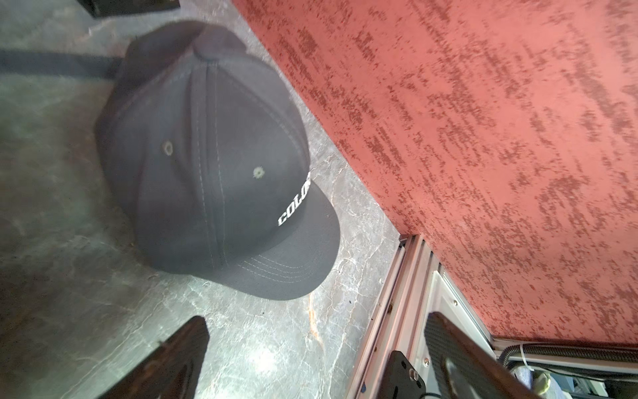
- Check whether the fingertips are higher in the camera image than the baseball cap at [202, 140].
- No.
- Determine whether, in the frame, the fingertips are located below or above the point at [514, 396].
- In the frame, the fingertips are above the point at [514, 396].
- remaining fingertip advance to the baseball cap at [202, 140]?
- That'd be 7.1 cm.
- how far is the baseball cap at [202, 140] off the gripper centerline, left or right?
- 6.7 cm left to line up with the baseball cap at [202, 140].
